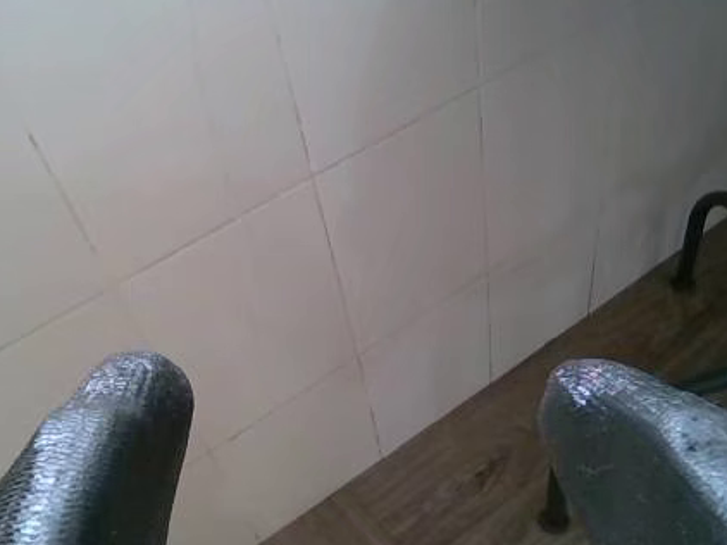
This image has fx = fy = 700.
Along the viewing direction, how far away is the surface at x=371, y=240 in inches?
27.2 in

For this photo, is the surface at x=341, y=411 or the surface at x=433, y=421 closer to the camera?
the surface at x=341, y=411

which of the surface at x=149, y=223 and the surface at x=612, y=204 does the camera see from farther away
the surface at x=612, y=204

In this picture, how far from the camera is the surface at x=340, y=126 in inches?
23.5 in

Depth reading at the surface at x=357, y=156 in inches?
24.5 in

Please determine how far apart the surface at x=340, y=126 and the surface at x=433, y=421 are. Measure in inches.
18.9 in

